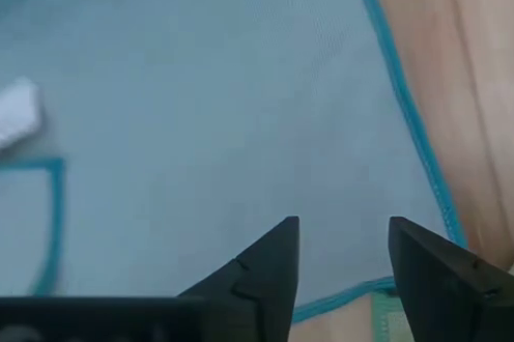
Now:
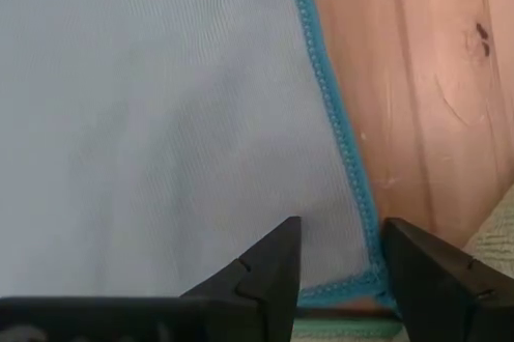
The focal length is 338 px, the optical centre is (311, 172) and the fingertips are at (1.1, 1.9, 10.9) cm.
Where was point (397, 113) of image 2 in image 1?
[467, 130]
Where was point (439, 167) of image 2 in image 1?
[507, 169]
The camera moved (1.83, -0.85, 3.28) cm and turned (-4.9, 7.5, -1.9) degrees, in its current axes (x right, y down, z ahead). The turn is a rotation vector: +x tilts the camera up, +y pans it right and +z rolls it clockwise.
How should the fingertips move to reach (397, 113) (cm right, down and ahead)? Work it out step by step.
In image 1: (467, 130)
Lens distortion: small, but the point shifts too little to triangulate reliably
Estimated depth ~ 10.4 cm
Right of the camera = (x - centre x) * depth / focal length = (397 - 311) * 10.4 / 338 = 2.6 cm
Down from the camera = (y - centre y) * depth / focal length = (113 - 172) * 10.4 / 338 = -1.8 cm
From the fingertips = (right, down, depth) - fingertips = (2.6, -1.8, 10.4) - (1.1, 1.9, 10.9) = (1.5, -3.7, -0.5) cm
If I closed now, would that point be between the fingertips? no
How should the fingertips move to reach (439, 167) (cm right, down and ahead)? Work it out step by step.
In image 1: (507, 169)
Lens distortion: small
With the camera's turn undone = (507, 169) rotated by (4.9, -7.5, 1.9) degrees = (453, 146)
Disparity in y = 146 - 167 = -21 px
Pixels from centre = 146 - 172 = -26 px
Depth = (focal length * move down - pixels from centre * move ahead) / disparity = (338 * (-0.85) - (-26) * 3.28) / (-21) = (-287.3 - (-85.28)) / (-21) = -202.02 / (-21) = 9.6 cm
Right of the camera = (x - centre x) * depth / focal length = (439 - 311) * 9.6 / 338 = 3.6 cm
Down from the camera = (y - centre y) * depth / focal length = (167 - 172) * 9.6 / 338 = -0.1 cm
From the fingertips = (right, down, depth) - fingertips = (3.6, -0.1, 9.6) - (1.1, 1.9, 10.9) = (2.5, -2.0, -1.3) cm
If I closed now, would that point be between the fingertips? no
